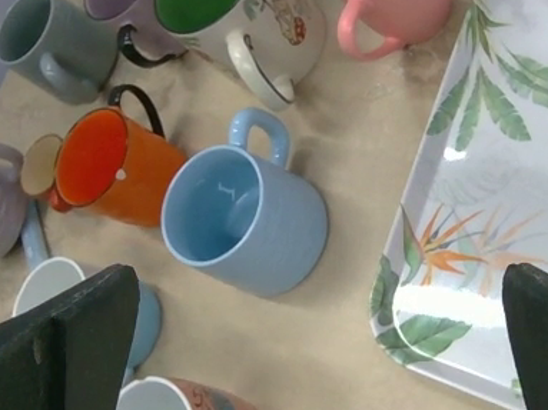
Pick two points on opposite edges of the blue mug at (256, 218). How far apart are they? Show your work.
True span ≈ 12.2 cm
Endpoints: (194, 156), (310, 271)
Span in pixels = √((310 - 194)² + (271 - 156)²) = 163 px
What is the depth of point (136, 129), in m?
0.52
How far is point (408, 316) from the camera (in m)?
0.43
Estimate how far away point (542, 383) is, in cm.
12.2
